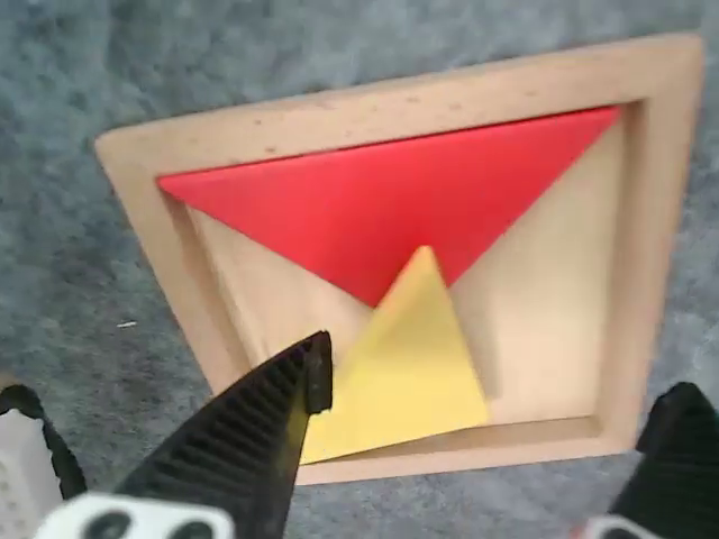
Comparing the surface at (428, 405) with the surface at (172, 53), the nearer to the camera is the surface at (172, 53).
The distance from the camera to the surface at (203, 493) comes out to 8 cm.
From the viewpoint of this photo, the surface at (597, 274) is 14 cm away.
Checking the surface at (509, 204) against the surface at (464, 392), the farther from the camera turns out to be the surface at (464, 392).
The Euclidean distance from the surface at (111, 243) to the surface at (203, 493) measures 8 cm.
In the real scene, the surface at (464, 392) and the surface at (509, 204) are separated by 6 cm, point to point.
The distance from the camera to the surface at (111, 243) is 14 cm.
